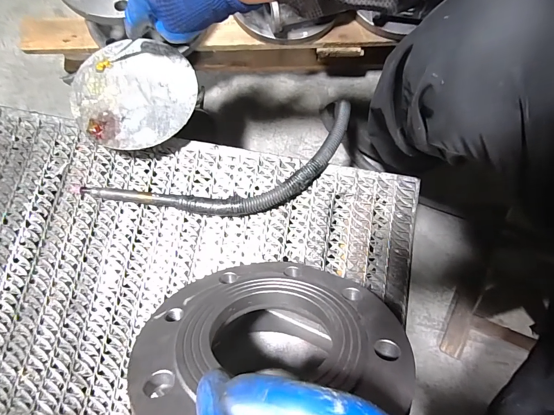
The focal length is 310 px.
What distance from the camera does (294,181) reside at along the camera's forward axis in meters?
0.415

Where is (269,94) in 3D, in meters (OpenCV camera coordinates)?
(-0.017, -0.257, 0.702)

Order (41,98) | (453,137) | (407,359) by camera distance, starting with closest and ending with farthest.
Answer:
(407,359) → (453,137) → (41,98)

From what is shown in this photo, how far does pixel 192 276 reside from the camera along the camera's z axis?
41.7 cm

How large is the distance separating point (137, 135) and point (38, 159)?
168 millimetres

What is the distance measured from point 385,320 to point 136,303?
0.314 m

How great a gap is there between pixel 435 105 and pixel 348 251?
0.224 metres

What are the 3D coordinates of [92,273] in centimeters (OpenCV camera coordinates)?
(-24.5, 8.8, 41.2)

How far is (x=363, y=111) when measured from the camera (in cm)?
65.0

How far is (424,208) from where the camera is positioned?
2.080ft

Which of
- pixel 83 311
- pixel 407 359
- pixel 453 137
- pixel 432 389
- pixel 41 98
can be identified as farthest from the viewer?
pixel 41 98

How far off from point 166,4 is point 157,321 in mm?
319

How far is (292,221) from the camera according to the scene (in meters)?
0.433

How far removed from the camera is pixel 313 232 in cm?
42.9

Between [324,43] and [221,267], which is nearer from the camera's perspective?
[221,267]

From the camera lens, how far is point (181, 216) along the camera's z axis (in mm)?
434

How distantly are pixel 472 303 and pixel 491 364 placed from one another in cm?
11.7

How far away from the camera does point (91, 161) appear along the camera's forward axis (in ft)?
1.461

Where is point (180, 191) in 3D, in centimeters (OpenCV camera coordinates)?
(-13.7, -2.2, 44.1)

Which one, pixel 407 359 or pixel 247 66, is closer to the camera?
pixel 407 359

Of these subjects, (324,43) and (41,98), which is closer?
(324,43)

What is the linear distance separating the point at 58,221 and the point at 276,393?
0.414 metres

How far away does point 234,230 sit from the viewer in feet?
1.408
